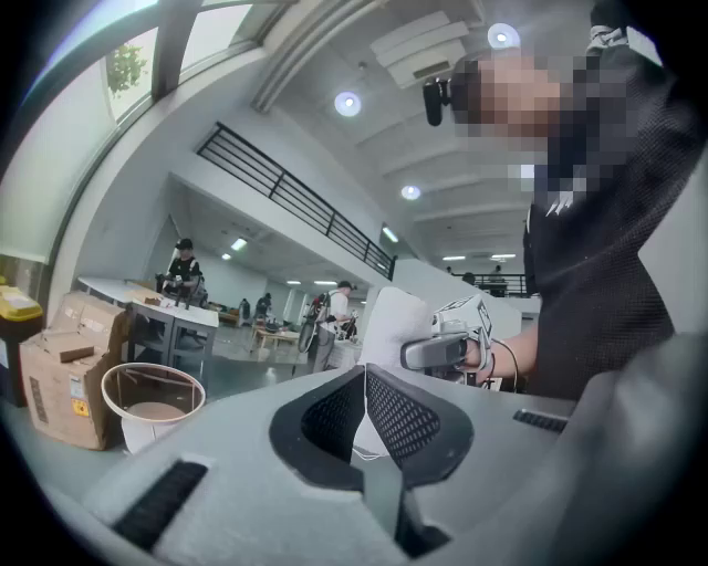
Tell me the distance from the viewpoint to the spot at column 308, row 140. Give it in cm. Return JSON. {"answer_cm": 350.1}
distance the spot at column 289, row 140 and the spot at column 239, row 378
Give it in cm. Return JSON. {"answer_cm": 498.8}
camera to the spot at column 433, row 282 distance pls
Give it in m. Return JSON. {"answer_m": 5.409}
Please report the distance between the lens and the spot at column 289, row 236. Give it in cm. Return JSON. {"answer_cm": 320.2}
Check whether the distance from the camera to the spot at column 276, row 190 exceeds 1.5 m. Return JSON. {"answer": true}
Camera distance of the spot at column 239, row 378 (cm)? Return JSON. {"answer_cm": 187.0}
